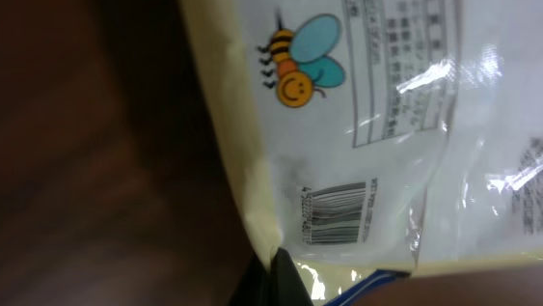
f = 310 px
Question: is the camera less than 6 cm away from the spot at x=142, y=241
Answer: No

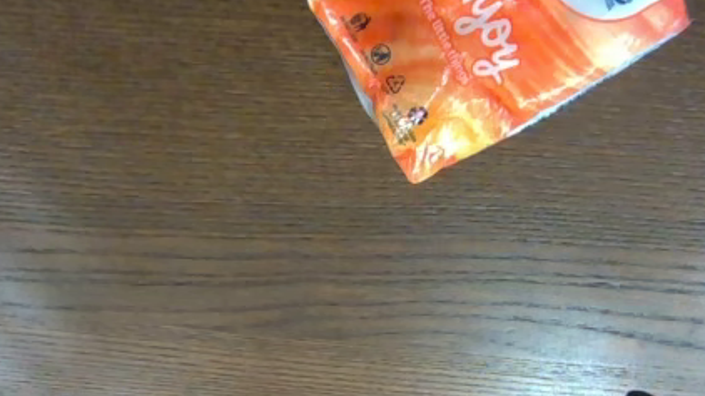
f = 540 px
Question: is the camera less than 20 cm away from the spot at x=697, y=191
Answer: Yes

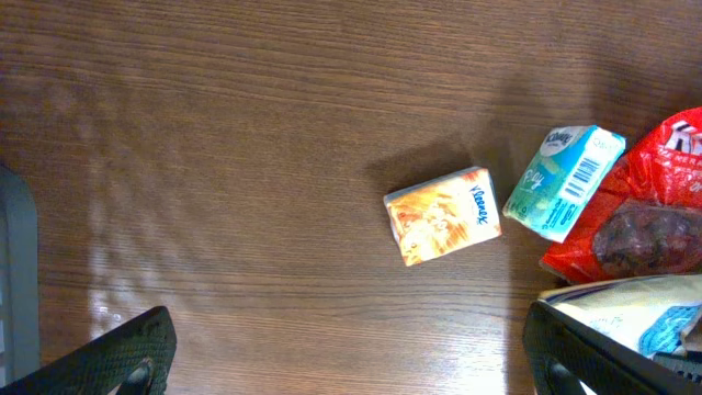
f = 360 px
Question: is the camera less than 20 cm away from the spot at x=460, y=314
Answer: No

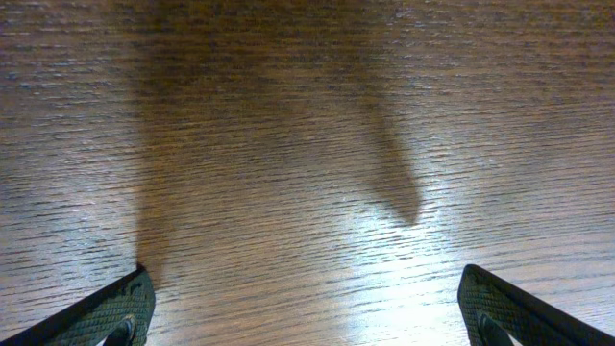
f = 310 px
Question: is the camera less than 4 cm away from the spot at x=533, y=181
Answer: No

